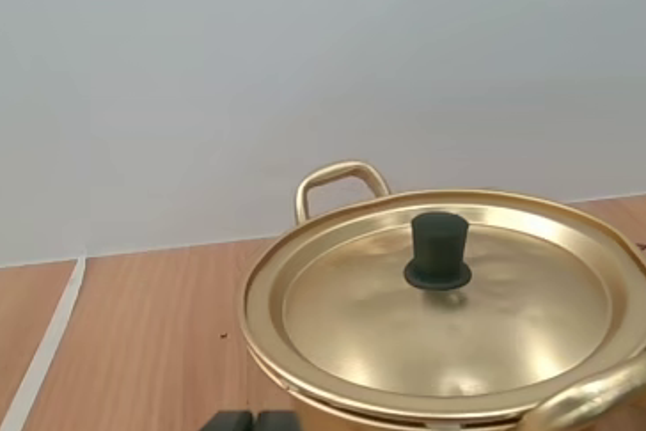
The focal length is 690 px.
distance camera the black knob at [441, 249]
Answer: 27.1 cm.
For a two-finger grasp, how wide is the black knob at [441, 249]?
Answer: 2.0 cm.
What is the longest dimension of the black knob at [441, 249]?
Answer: 3.2 cm.
